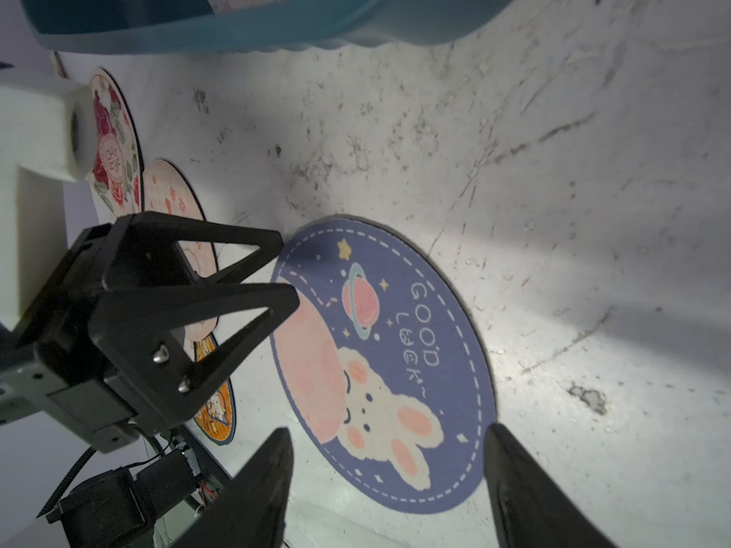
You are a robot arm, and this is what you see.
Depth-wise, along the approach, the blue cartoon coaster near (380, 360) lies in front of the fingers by 7.8cm.
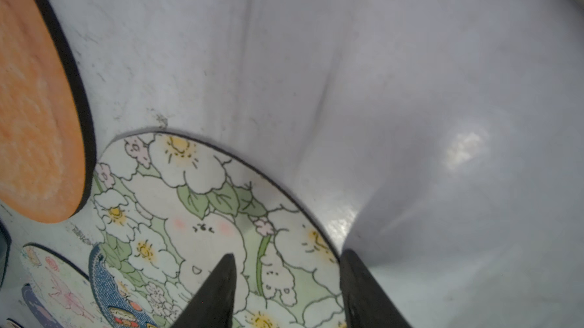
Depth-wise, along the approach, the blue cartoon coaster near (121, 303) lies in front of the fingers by 4.6cm.
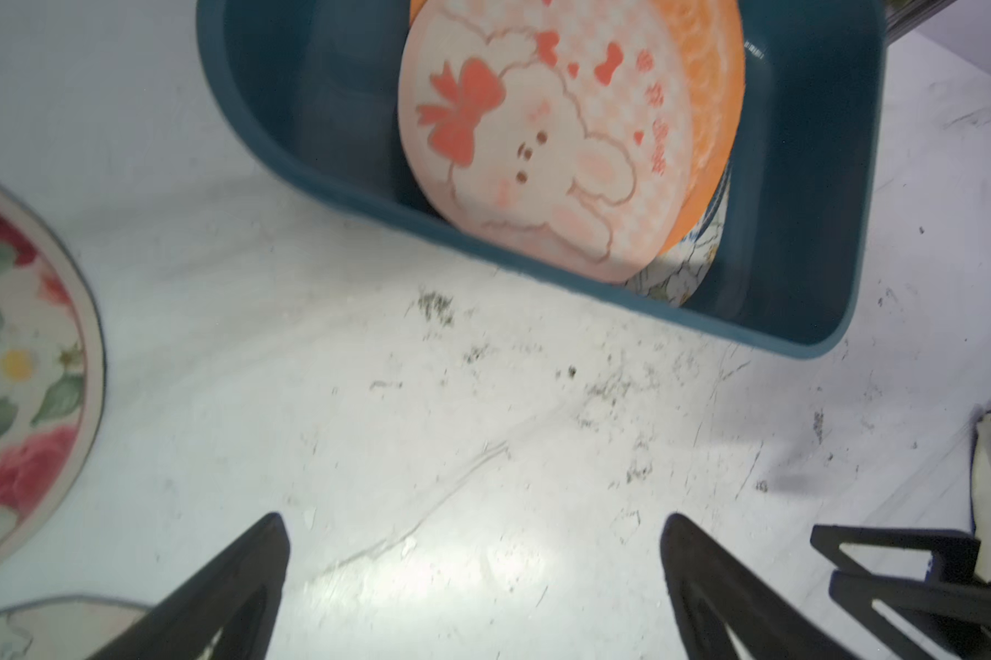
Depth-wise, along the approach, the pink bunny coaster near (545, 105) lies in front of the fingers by 16.5cm.
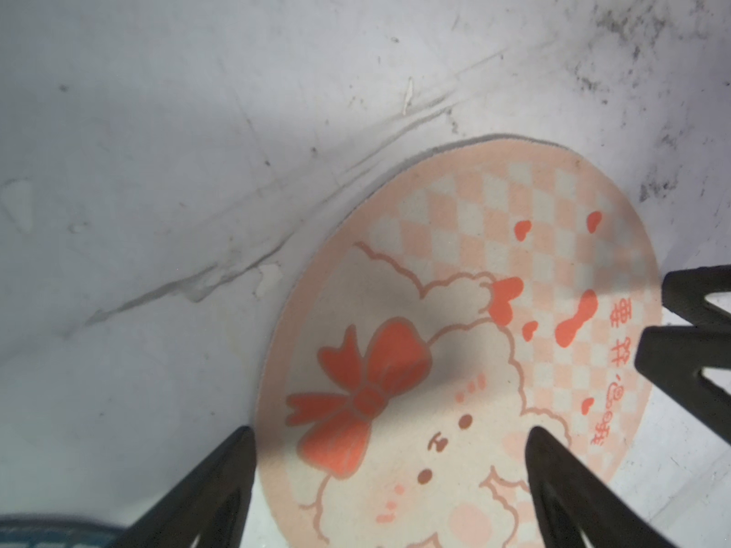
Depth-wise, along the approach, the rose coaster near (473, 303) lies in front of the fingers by 3.3cm.
